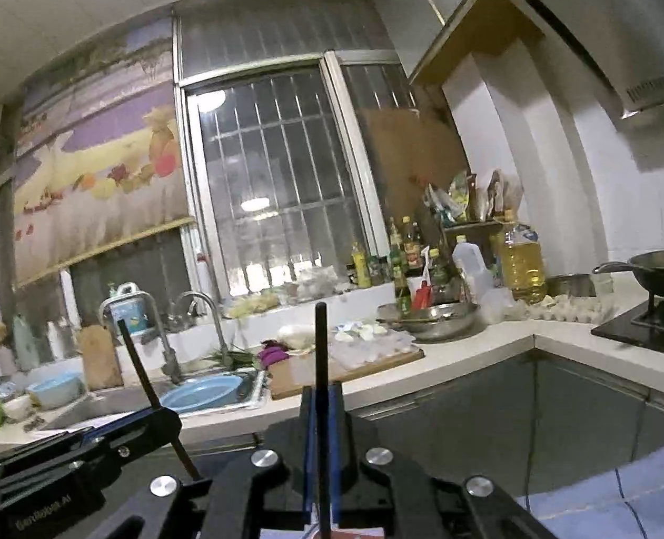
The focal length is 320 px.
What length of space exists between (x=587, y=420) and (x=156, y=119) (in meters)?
1.838

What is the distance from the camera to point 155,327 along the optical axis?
112.2 cm

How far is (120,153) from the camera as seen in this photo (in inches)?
45.31

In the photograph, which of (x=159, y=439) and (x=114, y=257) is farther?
(x=114, y=257)

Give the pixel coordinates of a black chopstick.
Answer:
(322, 356)

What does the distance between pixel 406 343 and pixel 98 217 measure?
1.316 m

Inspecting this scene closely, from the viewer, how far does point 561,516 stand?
0.255 metres

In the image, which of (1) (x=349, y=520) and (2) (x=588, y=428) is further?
(2) (x=588, y=428)

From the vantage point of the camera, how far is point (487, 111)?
107.0 centimetres

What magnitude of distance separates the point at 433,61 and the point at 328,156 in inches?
25.82

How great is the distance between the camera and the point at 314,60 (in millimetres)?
1356

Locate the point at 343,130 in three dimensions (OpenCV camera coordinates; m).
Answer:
(0.053, -0.610, 1.328)

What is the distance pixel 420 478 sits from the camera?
6.6cm

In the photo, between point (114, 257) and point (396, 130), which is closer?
point (114, 257)

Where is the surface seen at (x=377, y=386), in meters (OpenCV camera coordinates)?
(0.100, 0.250, 0.661)

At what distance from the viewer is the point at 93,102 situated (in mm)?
1135

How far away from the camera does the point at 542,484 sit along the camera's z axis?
2.178 ft

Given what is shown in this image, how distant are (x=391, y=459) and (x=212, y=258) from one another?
129.7 cm
